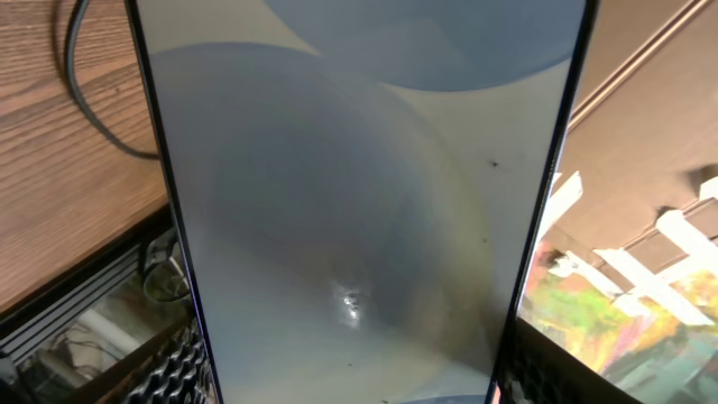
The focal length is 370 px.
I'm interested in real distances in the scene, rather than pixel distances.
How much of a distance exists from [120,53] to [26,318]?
0.757ft

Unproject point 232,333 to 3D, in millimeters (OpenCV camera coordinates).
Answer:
(-30, 31, 87)

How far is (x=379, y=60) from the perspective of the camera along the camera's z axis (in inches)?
2.42

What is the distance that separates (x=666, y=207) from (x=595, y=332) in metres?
0.45

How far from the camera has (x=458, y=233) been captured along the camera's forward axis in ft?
0.24

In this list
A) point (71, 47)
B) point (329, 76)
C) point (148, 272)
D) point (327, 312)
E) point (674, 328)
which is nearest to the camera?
point (329, 76)

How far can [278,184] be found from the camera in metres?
0.07

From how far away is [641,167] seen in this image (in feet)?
2.46

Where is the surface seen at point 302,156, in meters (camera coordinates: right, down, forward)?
(-0.011, -0.009, 0.069)

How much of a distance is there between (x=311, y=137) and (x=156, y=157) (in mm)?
324

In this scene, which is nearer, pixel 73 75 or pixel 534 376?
pixel 534 376

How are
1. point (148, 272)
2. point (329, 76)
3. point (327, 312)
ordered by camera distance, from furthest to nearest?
1. point (148, 272)
2. point (327, 312)
3. point (329, 76)

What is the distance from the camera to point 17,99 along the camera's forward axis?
0.631 feet

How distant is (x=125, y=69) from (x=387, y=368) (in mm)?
258

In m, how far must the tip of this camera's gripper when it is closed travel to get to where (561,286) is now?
1.07

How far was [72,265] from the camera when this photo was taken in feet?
1.06

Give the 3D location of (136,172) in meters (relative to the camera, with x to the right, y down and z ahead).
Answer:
(-0.200, -0.027, 0.323)

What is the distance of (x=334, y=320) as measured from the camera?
0.09m

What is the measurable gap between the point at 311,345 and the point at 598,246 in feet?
3.27

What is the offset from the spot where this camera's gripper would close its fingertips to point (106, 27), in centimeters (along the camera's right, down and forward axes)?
(-14.8, -13.6, 11.5)

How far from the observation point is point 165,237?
1.323ft

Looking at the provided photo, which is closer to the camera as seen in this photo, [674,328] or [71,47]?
[71,47]

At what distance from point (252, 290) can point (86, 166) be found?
260 millimetres

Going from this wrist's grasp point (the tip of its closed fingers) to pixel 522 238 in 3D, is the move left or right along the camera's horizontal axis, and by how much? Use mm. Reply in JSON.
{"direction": "right", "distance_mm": 34}

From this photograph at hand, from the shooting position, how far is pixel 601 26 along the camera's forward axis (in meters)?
0.66

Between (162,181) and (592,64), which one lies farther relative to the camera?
(592,64)

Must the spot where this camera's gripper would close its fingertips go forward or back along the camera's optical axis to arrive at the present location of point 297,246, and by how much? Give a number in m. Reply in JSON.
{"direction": "back", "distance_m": 0.019}
